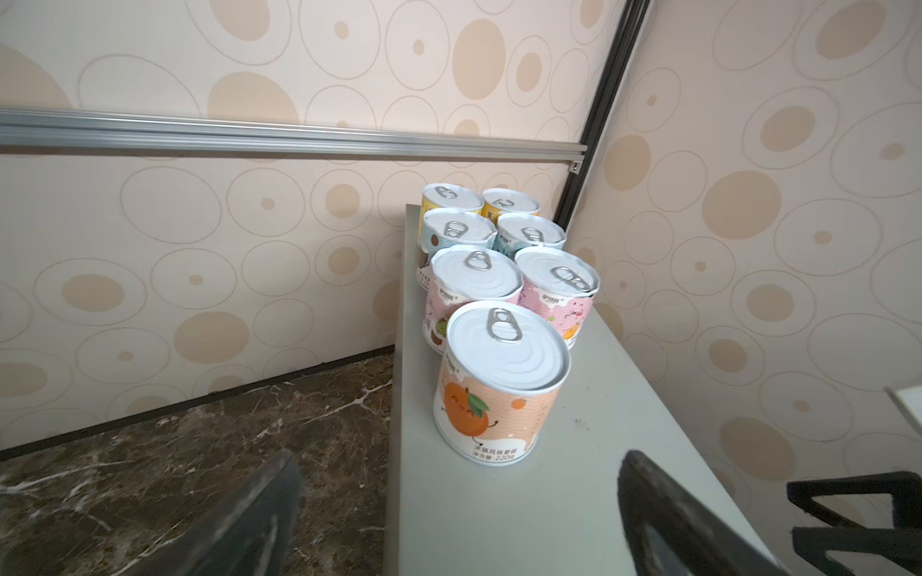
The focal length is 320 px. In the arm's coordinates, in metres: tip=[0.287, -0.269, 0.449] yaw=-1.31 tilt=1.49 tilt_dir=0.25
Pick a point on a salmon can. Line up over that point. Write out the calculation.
Salmon can: pixel (498, 384)
Where the gripper would land: below the image
Offset right in the image: about 0.029 m
Offset up in the image: about 0.065 m
Image right, in the arm's axes = (cos(yaw), sin(yaw)) = (cos(-1.31), sin(-1.31)) = (0.258, -0.966)
Image up, in the arm's axes = (-sin(yaw), cos(yaw)) = (0.966, 0.258)
Move = offset right * image right + offset up * image up = 0.029 * (0.258, -0.966) + 0.065 * (0.966, 0.258) = (0.070, -0.011) m
New position = tip + move = (0.287, -0.269) + (0.070, -0.011) = (0.357, -0.280) m
Length of the move = sqrt(0.070^2 + (-0.011)^2) = 0.071 m
Lined up already (within 0.02 m)? 0.071 >= 0.02, so no
